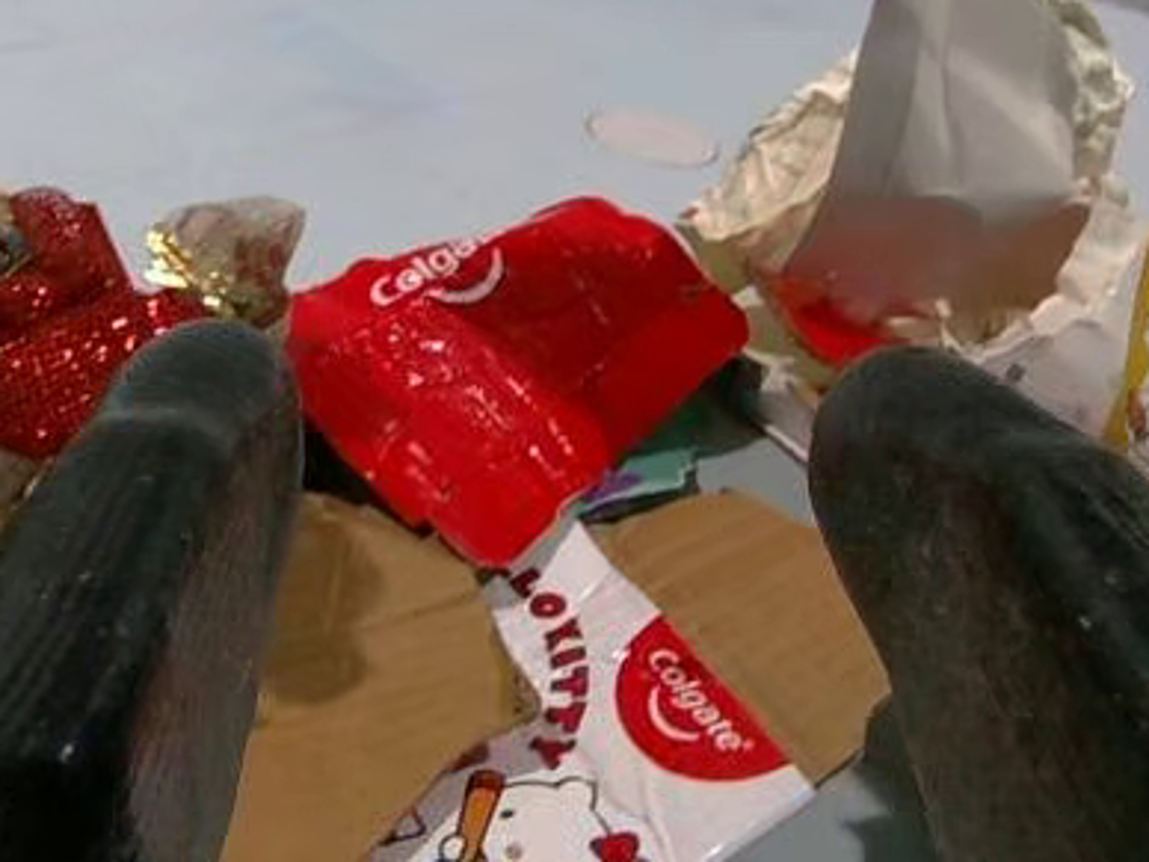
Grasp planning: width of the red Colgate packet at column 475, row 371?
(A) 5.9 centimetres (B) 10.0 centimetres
A
